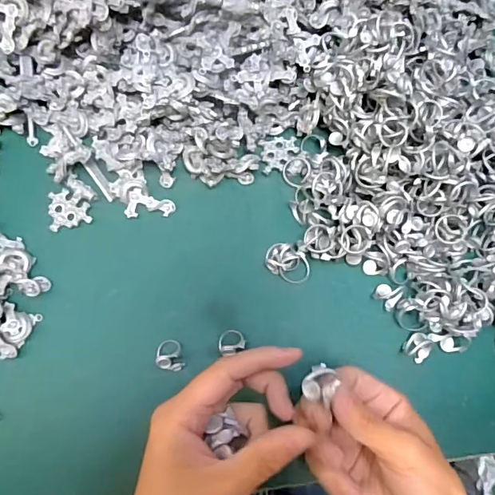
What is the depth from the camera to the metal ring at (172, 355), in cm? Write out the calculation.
Edge pixels: (170, 339), (170, 371)
Real size parallel to the image plane ≈ 2.4 cm
Size in the image = 371 - 339 = 32 px
Focal length ≈ 460 px
Distance from the camera = focal length * real size / size in the image = 460 * 2.4 / 32 = 34.5 cm
